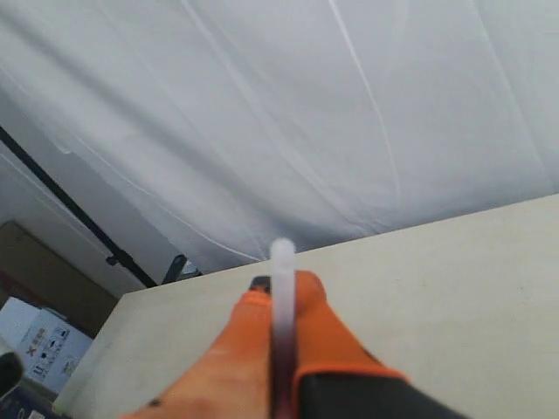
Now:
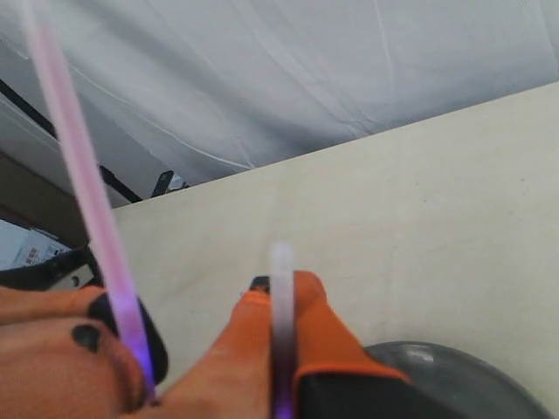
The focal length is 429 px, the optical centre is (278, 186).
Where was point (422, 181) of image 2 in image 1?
[427, 285]
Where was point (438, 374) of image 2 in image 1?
out of view
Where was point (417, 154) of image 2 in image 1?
[423, 258]
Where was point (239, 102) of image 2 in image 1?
[256, 200]
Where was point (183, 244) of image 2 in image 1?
[194, 336]
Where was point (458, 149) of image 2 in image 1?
[461, 256]
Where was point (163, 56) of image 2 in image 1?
[191, 158]
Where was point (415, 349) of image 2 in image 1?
out of view
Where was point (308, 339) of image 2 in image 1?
on the gripper
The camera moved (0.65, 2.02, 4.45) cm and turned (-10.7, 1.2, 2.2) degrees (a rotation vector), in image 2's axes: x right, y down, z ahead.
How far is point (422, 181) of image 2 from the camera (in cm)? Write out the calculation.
Same point in image 1: (427, 285)
Lens distortion: small
Without the rotation = (427, 285) rotated by (10.7, -1.2, -2.2) degrees = (416, 197)
Parallax in y = 197 - 181 = 16 px
Pixels from centre = 197 - 186 = 11 px
Depth = (focal length × move down - pixels from centre × move ahead) / parallax = (429 × 2.02 - 11 × 4.45) / 16 = (866.58 - 48.95) / 16 = 817.63 / 16 = 51.1 cm
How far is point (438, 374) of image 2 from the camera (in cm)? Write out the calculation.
Same point in image 1: out of view, so can't triangulate
Depth by eye ≈ 36.6 cm
